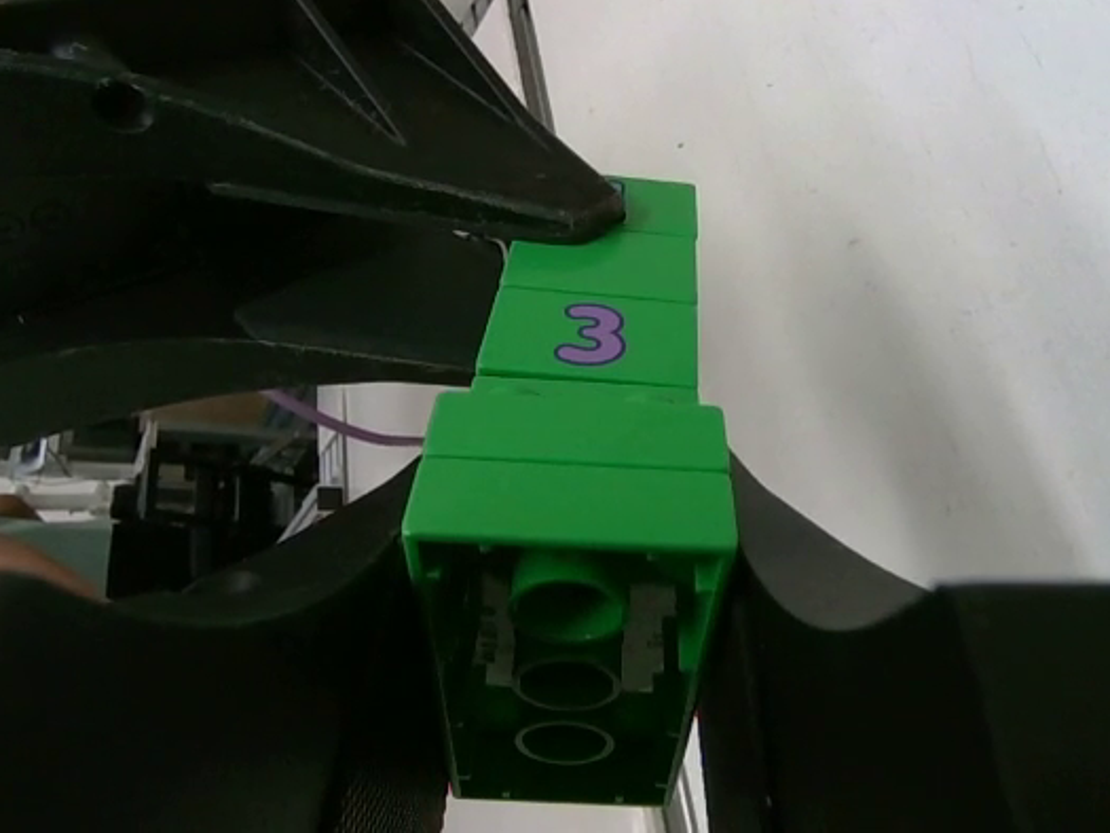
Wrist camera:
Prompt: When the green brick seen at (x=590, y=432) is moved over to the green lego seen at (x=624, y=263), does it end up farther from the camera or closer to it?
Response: farther

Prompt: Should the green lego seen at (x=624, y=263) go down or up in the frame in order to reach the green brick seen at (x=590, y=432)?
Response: down

